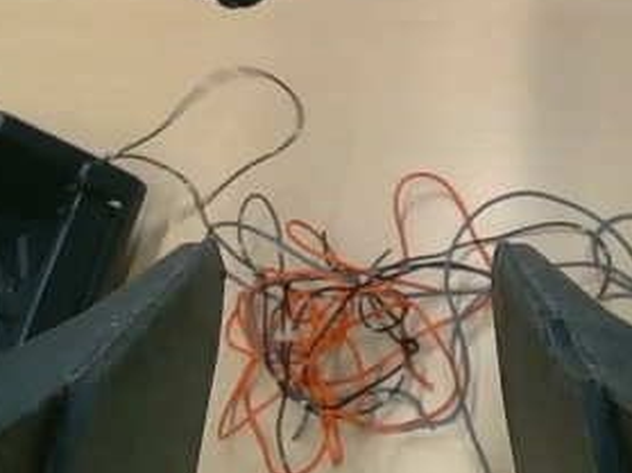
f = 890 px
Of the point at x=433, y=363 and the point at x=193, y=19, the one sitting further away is the point at x=193, y=19.
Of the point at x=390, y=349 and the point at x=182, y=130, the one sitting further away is the point at x=182, y=130.
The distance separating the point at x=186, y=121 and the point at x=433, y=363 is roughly 173 millimeters.
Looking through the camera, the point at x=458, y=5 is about 421 millimeters away.
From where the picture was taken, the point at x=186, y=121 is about 431 millimeters away.
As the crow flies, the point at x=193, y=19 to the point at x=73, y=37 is 68 millimeters.
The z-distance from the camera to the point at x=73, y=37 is 476 millimeters.
